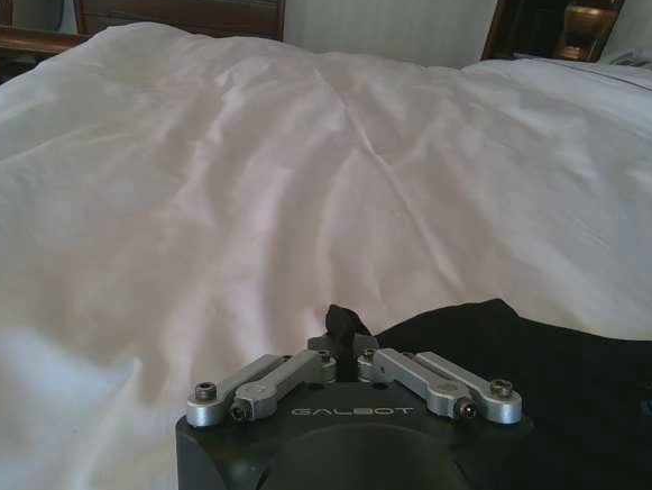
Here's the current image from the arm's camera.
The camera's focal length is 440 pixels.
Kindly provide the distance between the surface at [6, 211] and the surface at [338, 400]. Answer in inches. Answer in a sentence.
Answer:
From the surface at [6, 211] to the surface at [338, 400] it is 11.4in.
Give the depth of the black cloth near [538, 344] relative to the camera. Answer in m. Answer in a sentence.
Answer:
The z-distance from the camera to the black cloth near [538, 344] is 0.260m.
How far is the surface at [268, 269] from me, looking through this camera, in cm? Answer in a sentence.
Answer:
Looking through the camera, the surface at [268, 269] is about 29.6cm away.
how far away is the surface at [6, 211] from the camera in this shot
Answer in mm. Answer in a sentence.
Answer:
In camera coordinates, the surface at [6, 211] has a depth of 306mm.
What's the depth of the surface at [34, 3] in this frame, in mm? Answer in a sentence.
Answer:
Looking through the camera, the surface at [34, 3] is about 2277mm away.
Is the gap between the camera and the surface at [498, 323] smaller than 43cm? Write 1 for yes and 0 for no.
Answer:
1
